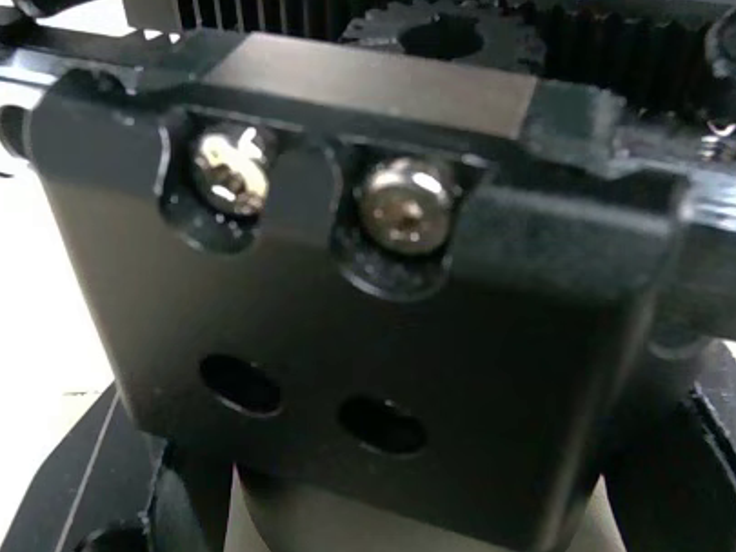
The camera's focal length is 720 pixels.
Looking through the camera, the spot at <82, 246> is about 2.0 inches away.
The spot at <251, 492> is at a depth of 3.0 inches.
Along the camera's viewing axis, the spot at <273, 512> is 3.0 inches out.
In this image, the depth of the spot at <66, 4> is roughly 2.3 inches.
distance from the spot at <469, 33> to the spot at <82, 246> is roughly 1.3 inches
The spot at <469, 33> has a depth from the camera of 2.3 inches.
